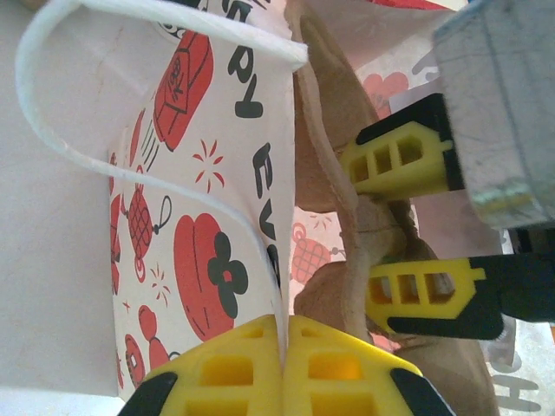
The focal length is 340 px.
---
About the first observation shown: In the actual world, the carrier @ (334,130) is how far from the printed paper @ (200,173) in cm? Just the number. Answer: 6.9
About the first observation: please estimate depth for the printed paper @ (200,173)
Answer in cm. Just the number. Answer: 12.8
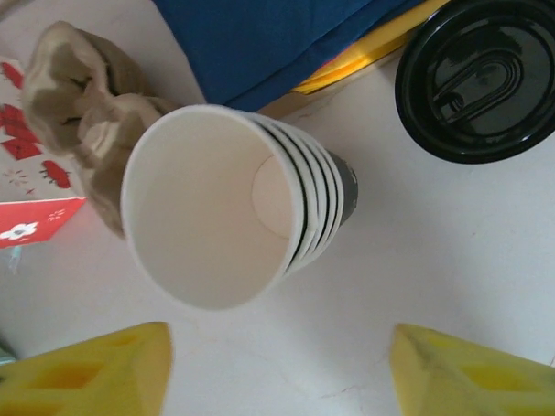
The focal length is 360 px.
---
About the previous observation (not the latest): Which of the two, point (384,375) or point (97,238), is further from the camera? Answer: point (97,238)
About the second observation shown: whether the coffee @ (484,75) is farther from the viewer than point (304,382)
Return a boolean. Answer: False
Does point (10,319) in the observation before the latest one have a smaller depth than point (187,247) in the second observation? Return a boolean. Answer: False
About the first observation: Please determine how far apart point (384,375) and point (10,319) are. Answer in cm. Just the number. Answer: 28.2
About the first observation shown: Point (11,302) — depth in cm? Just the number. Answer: 24.4
